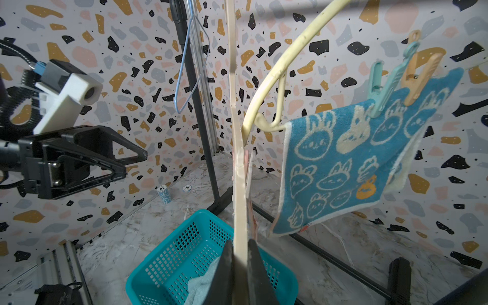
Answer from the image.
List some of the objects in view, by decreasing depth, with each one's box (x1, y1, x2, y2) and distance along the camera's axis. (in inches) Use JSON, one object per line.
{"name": "teal plastic basket", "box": [126, 210, 298, 305], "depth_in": 19.2}
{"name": "black metal clothes rack", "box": [168, 0, 411, 305], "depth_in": 16.1}

